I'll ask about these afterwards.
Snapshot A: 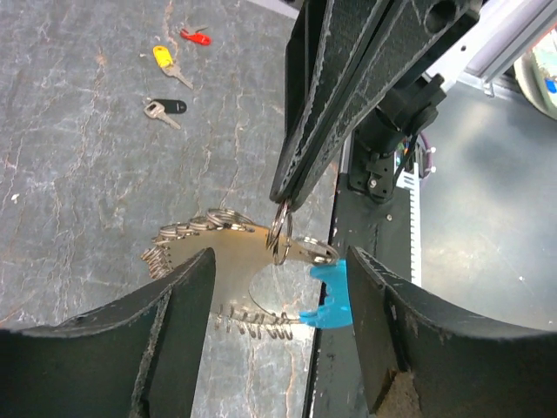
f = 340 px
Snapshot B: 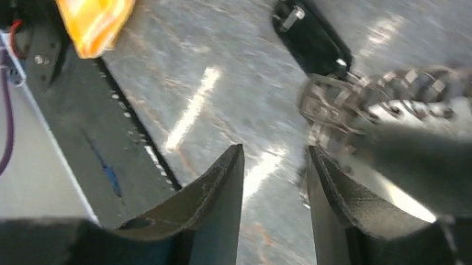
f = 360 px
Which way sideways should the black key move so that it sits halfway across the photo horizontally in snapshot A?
Right
